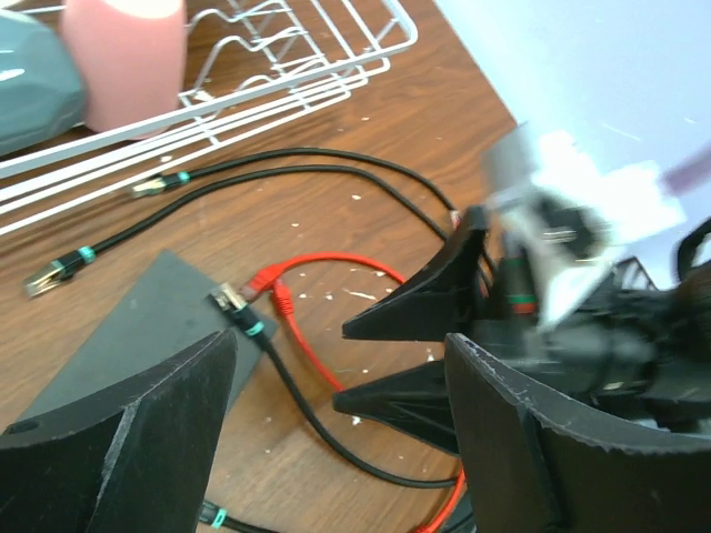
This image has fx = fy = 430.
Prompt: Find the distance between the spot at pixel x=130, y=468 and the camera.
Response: around 7.9 cm

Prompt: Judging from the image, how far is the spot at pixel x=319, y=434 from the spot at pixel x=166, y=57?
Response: around 29.0 cm

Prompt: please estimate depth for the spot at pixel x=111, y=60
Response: around 26.0 cm

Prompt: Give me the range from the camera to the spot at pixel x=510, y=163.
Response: around 16.6 cm

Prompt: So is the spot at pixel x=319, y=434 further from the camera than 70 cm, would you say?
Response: no

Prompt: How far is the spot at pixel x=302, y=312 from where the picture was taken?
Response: around 37.2 cm

